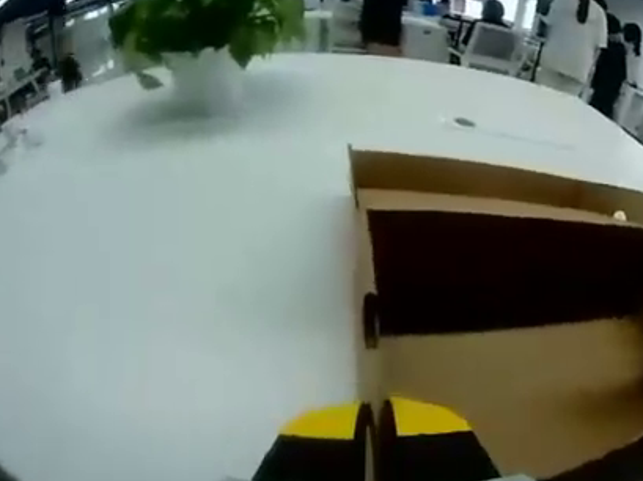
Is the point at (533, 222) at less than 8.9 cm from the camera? no
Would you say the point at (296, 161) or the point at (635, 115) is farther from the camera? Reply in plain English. The point at (635, 115), it's more distant.
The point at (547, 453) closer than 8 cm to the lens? no
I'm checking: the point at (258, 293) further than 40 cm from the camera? no
